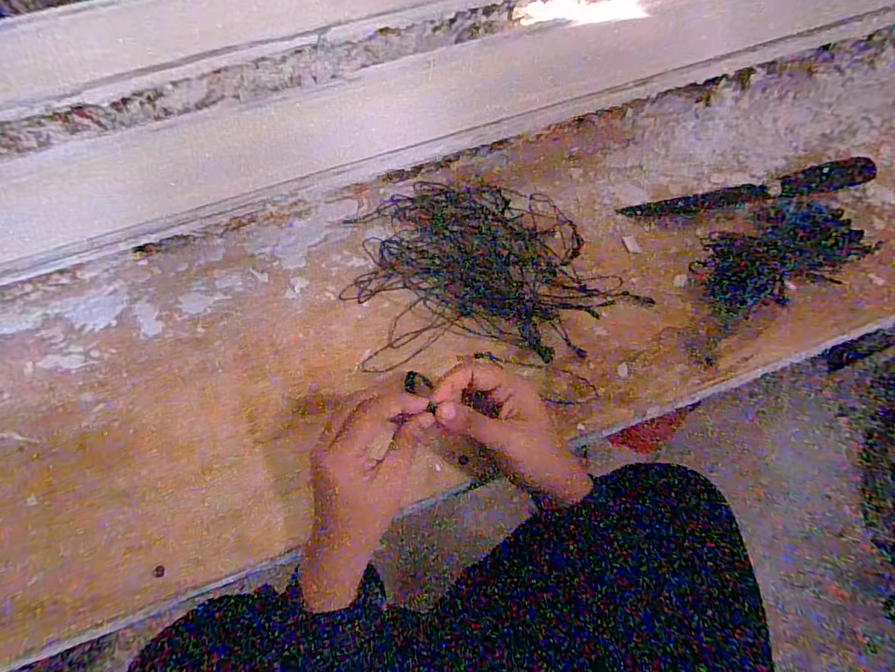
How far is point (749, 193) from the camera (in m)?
0.483
